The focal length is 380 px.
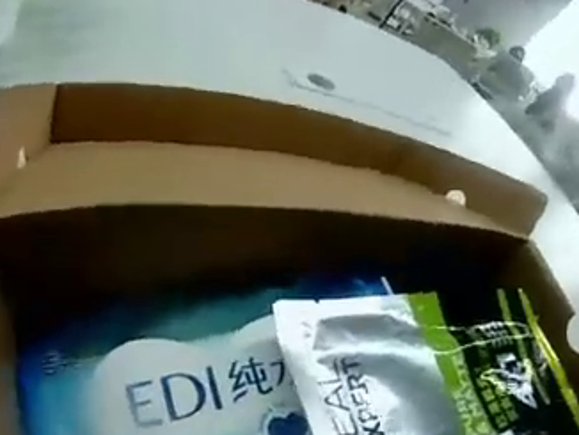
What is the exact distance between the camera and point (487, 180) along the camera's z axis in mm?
261

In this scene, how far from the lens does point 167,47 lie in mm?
407

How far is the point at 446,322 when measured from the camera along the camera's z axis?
15.5 centimetres

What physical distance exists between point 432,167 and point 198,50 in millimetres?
313

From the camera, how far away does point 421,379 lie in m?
0.13

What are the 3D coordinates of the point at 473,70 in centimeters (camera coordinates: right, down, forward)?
(138.2, -129.2, 264.0)

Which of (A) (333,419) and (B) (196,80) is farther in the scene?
(B) (196,80)

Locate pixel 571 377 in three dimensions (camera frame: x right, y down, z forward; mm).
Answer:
(172, 91, 166)

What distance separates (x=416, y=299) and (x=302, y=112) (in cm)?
17.9

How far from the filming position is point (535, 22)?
12.667ft

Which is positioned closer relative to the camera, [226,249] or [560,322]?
[226,249]

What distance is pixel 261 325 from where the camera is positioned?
15.1cm

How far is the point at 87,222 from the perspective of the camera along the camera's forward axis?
0.11 meters

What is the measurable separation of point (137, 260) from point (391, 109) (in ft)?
1.55

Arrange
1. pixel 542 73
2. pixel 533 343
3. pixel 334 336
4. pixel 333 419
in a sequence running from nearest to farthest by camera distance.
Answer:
pixel 333 419 → pixel 334 336 → pixel 533 343 → pixel 542 73

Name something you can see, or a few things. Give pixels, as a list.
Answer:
- open cardboard shoe box (245, 187)

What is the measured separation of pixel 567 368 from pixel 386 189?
167 millimetres

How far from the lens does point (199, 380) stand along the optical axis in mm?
129
